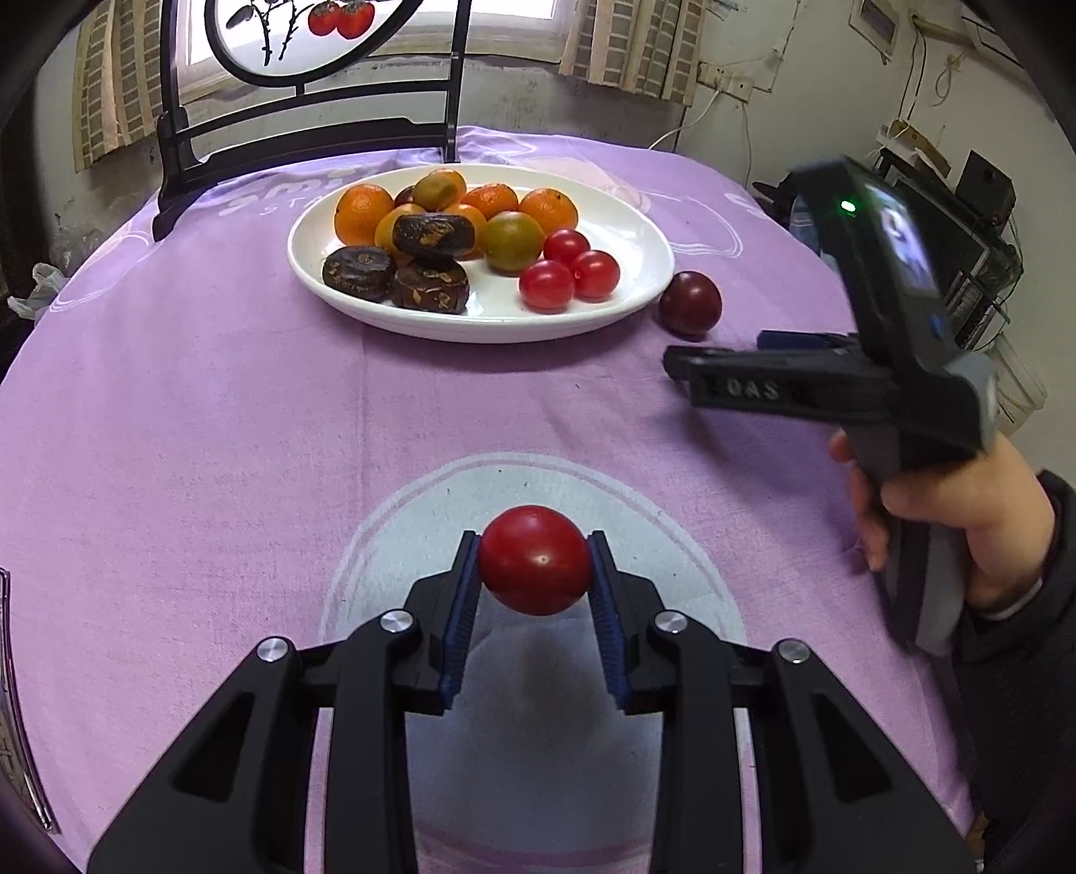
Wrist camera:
[request] How much jaw opening does the red cherry tomato @ (534, 559) require?
[reply] approximately 3.0 centimeters
[request] From the camera's point of view, is the red cherry tomato @ (534, 559) or the white oval plate @ (632, 235) farther away?
[reply] the white oval plate
[request] Not the pixel distance, the real one: how far is the red cherry tomato @ (534, 559) from the white oval plate @ (632, 235)?
[reply] approximately 26.9 centimeters
